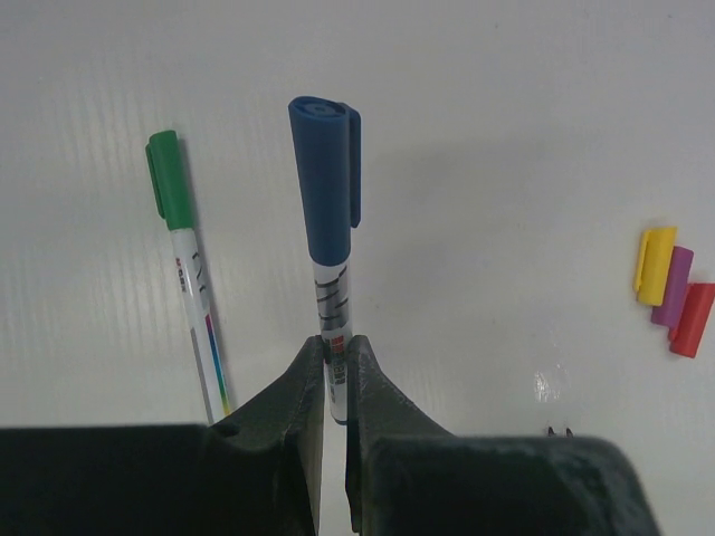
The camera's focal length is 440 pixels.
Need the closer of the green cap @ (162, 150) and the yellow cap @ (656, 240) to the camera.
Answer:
the green cap
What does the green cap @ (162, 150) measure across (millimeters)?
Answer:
15 millimeters
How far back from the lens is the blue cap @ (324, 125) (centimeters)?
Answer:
8.2 centimeters
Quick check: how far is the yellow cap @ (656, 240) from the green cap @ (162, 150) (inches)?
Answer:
9.5 inches
